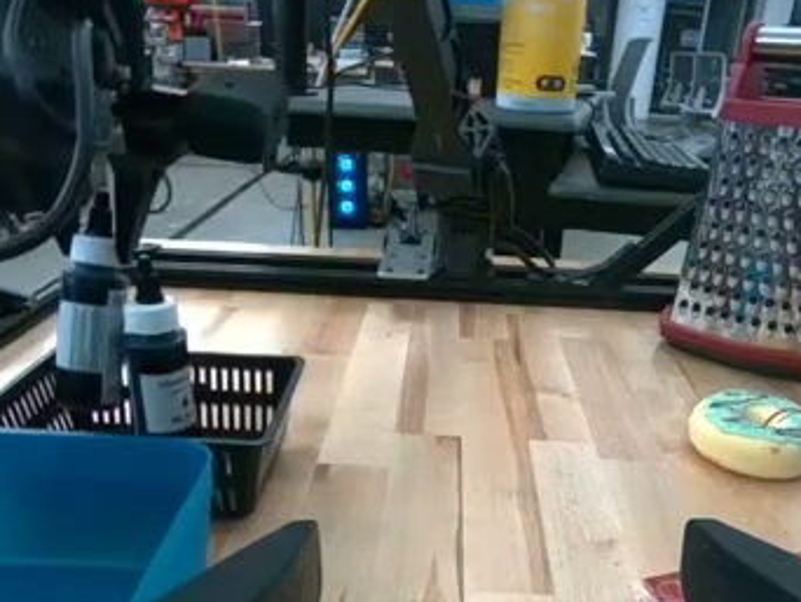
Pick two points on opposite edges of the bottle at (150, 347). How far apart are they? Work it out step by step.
Real size ≈ 3.2 cm
Endpoints: (124, 350), (185, 344)
Size in pixels = √((185 − 124)² + (350 − 344)²) = 61 px
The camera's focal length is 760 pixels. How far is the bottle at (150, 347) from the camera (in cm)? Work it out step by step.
Distance = focal length × real size / size in pixels = 760 × 3.2 / 61 = 39.9 cm
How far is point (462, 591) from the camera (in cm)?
35.8
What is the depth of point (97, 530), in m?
0.350
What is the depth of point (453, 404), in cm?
54.2
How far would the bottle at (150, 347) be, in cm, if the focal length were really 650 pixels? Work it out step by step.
Distance = focal length × real size / size in pixels = 650 × 3.2 / 61 = 34.1 cm
